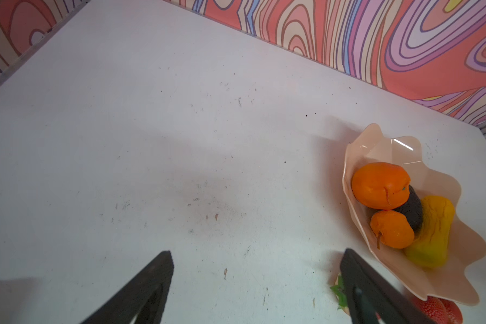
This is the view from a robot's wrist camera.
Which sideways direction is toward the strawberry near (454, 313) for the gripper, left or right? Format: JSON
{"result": "right"}
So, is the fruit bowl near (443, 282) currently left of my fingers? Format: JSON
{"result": false}
